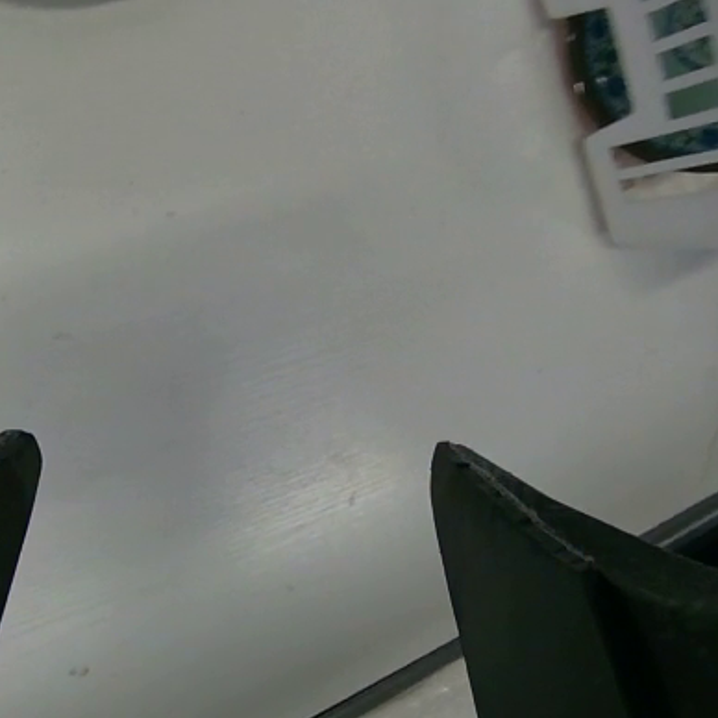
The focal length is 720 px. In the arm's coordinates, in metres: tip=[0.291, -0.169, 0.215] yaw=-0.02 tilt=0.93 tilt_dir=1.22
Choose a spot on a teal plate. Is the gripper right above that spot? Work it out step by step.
Teal plate: at (604, 74)
Where the gripper would land: (79, 392)
Error right in the image ~ 0.283 m
Error up in the image ~ 0.178 m
Image right, in the arm's axes = (cos(yaw), sin(yaw)) = (cos(-0.02), sin(-0.02)) = (1.000, -0.020)
Image up, in the arm's axes = (-sin(yaw), cos(yaw)) = (0.020, 1.000)
Move = error right * image right + error up * image up = 0.283 * (1.000, -0.020) + 0.178 * (0.020, 1.000) = (0.287, 0.172) m
Target = tip + move = (0.291, -0.169) + (0.287, 0.172) = (0.578, 0.003) m
Distance to move = sqrt(0.287**2 + 0.172**2) = 0.335 m
Lined up (within 0.02 m)? 0.335 >= 0.02, so no
